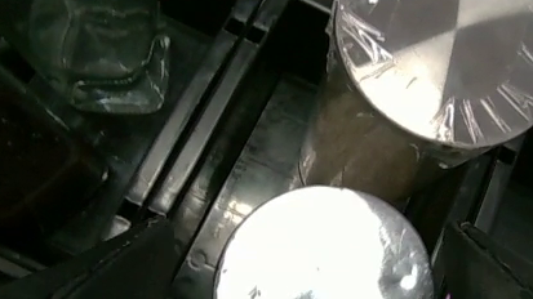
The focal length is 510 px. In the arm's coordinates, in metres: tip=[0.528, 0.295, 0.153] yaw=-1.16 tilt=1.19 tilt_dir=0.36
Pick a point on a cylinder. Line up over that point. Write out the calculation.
Cylinder: at (445, 63)
Going straight down, the gripper lands at: (307, 230)
Error right in the picture ≈ 0.035 m
Error up in the picture ≈ 0.042 m
Picture right, in the arm's axes = (cos(yaw), sin(yaw)) = (cos(-1.16), sin(-1.16)) = (0.399, -0.917)
Picture up, in the arm's axes = (-sin(yaw), cos(yaw)) = (0.917, 0.399)
Move = error right · picture right + error up · picture up = 0.035 · (0.399, -0.917) + 0.042 · (0.917, 0.399) = (0.052, -0.015) m
New position = tip + move = (0.528, 0.295) + (0.052, -0.015) = (0.580, 0.280) m
Distance to move = √(0.052² + (-0.015)²) = 0.054 m
Lined up before the move (within 0.02 m)? 0.054 ≥ 0.02, so no
